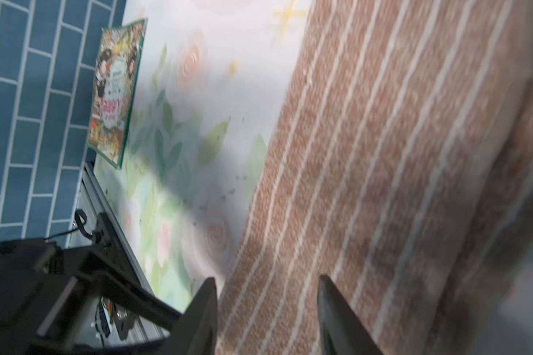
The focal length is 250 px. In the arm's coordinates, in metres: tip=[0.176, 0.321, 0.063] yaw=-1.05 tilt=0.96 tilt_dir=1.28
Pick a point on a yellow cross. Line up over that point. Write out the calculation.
Yellow cross: at (284, 14)
Going straight down, the gripper lands at: (331, 257)
Gap right in the image ~ -0.028 m
Gap up in the image ~ 0.149 m
Image right, in the arm's axes = (cos(yaw), sin(yaw)) = (cos(-1.05), sin(-1.05)) = (0.498, -0.867)
Image up, in the arm's axes = (-sin(yaw), cos(yaw)) = (0.867, 0.498)
Move = gap right * image right + gap up * image up = -0.028 * (0.498, -0.867) + 0.149 * (0.867, 0.498) = (0.115, 0.098) m
Target = tip + move = (0.176, 0.321) + (0.115, 0.098) = (0.291, 0.419) m
Distance to move = sqrt(0.115**2 + 0.098**2) = 0.151 m
Lined up before the move (within 0.02 m)? 0.151 >= 0.02, so no
